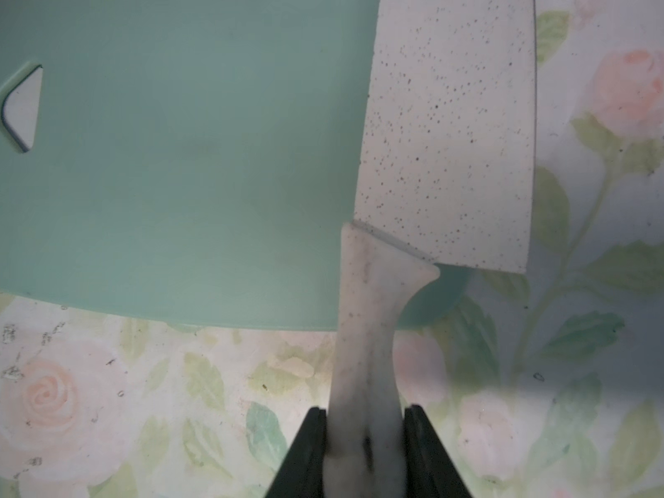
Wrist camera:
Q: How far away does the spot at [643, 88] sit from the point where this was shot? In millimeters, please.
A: ~151 mm
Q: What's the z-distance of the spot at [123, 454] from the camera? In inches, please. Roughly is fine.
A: ~7 in
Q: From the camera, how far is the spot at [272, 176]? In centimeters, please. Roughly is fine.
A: ~18 cm
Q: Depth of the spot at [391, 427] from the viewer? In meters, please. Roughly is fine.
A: ~0.08 m
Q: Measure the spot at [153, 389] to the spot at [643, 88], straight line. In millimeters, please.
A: ~344 mm
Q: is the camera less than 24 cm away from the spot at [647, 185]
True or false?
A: true
